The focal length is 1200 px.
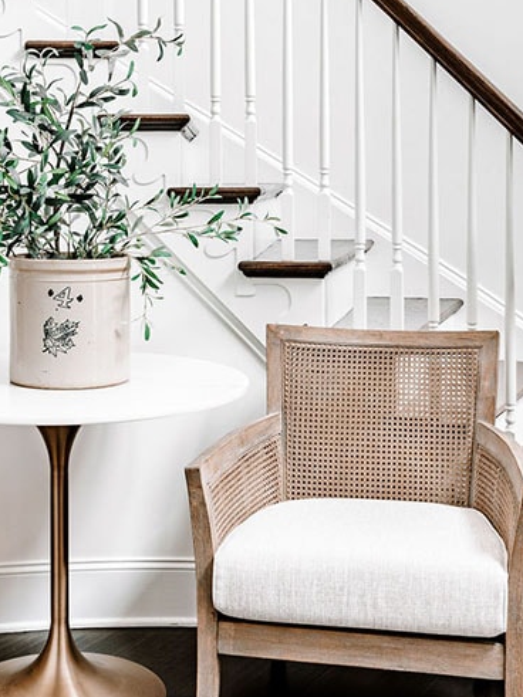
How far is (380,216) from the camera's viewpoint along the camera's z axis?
13.0ft

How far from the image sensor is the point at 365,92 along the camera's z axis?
3959mm

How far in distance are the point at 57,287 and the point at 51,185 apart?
0.69 feet

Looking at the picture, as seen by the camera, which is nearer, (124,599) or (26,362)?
(26,362)

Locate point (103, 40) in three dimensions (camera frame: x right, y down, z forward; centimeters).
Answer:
(-42, -83, 315)

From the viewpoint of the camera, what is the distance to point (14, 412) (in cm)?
226

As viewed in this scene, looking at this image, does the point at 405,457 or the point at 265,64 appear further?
the point at 265,64

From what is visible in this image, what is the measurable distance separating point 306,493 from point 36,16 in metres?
1.35

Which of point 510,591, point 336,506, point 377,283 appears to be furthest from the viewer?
point 377,283

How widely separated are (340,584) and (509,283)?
0.91 m

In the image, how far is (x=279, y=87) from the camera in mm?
3911

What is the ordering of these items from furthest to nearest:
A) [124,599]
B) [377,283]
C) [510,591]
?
[377,283] > [124,599] > [510,591]

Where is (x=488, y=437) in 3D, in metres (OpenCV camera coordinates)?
(0.50, 0.19, 2.70)

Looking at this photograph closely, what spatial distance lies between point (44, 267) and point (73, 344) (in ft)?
0.55

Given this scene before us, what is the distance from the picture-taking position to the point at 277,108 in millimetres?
3945

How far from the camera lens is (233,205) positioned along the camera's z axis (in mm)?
3000

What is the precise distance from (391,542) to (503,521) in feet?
0.84

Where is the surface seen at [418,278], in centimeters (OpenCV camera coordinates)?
(50, -23, 388)

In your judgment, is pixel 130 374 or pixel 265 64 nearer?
pixel 130 374

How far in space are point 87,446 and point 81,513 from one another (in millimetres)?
178

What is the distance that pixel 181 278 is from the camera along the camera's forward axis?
10.1 ft

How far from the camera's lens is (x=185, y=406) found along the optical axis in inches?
93.5

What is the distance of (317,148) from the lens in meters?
3.95
